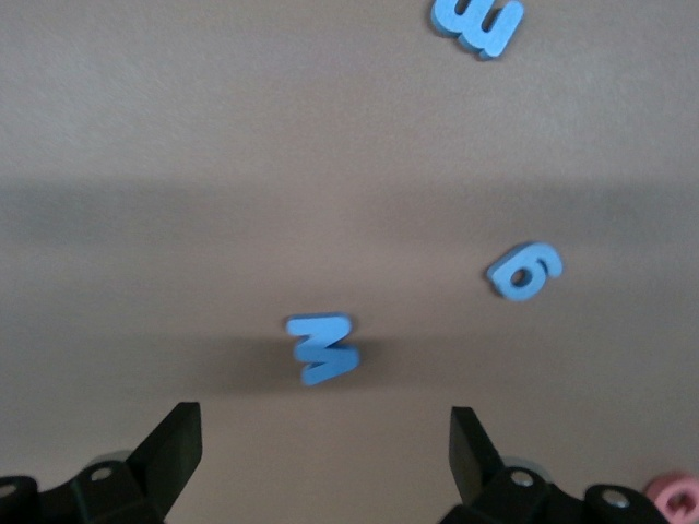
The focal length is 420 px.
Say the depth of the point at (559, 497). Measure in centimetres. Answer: 10.4 centimetres
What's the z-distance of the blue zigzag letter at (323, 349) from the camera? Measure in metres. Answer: 0.222 metres
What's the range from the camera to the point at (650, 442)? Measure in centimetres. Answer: 24.9 centimetres
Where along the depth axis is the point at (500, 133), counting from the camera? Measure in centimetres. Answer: 20.3 centimetres
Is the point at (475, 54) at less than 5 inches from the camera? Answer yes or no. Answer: No
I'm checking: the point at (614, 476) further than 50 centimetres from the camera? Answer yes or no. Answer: No
